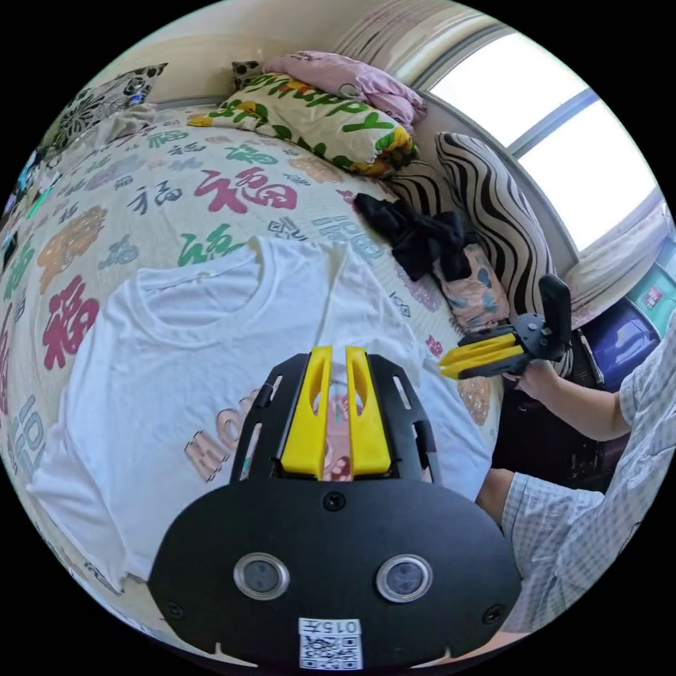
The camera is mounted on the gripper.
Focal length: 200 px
the surface at 180,356 depth from viewpoint: 185 mm
Distance (the surface at 398,277, the surface at 180,356): 439 mm
measured distance the surface at 214,383 to the surface at 352,234: 406 mm
the surface at 500,416 camera distance: 489 mm
Distance (the surface at 287,267, the surface at 334,270): 86 mm
camera depth of the surface at 352,234: 429 mm
the surface at 334,270-to-surface at 398,277 depth gap: 100 mm
